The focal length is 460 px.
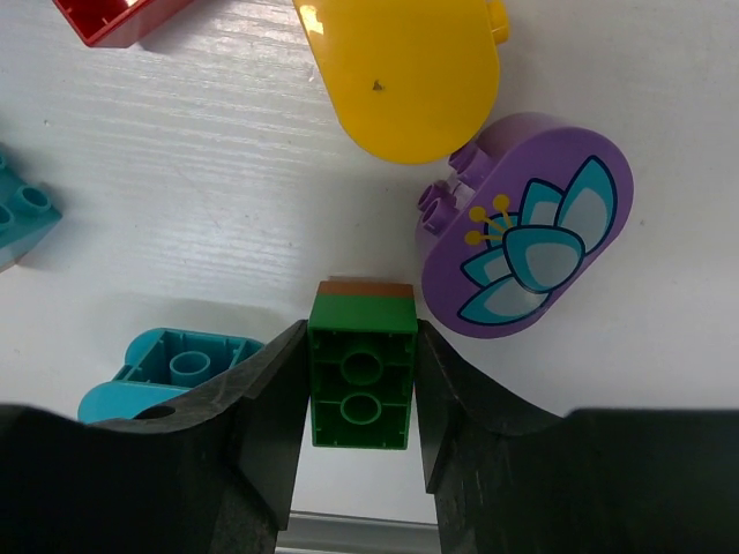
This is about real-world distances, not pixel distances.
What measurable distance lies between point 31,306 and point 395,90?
0.15 meters

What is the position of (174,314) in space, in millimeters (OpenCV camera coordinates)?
(-74, 15, 163)

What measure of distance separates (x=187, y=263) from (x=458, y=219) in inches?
3.74

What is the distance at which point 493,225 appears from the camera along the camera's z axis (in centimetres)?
11.6

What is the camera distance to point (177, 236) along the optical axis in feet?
0.49

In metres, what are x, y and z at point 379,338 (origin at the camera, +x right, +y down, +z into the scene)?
(0.000, 0.020, 0.138)

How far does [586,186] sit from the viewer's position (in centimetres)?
11.1

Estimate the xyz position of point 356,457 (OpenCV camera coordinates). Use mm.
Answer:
(-10, 79, 194)

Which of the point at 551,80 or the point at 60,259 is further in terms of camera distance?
the point at 60,259

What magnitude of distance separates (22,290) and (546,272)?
0.18m

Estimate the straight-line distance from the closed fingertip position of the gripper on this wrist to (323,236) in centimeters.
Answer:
3.4

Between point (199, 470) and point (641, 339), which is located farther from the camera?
point (641, 339)

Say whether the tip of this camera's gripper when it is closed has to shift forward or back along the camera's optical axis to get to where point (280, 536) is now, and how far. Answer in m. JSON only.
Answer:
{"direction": "back", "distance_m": 0.045}

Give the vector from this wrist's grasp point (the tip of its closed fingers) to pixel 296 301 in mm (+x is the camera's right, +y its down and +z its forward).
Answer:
(-24, -9, 12)

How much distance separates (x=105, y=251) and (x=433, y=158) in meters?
0.12

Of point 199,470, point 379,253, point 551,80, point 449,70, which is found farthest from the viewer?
point 379,253

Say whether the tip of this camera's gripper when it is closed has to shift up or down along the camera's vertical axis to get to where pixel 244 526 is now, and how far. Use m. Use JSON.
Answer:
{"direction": "down", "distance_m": 0.025}

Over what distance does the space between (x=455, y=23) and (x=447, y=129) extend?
0.02 meters

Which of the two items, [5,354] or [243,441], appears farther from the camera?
[5,354]

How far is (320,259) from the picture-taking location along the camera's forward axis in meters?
0.15

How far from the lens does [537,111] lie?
13.3 cm

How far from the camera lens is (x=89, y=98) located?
0.432 ft

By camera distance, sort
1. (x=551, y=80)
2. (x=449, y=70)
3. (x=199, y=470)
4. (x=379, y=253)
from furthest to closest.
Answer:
(x=379, y=253)
(x=551, y=80)
(x=449, y=70)
(x=199, y=470)

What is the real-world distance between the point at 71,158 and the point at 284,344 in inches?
3.61

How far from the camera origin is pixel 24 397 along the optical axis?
18.0 centimetres

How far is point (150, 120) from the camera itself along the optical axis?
5.30 inches

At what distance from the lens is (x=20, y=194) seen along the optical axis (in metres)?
0.13
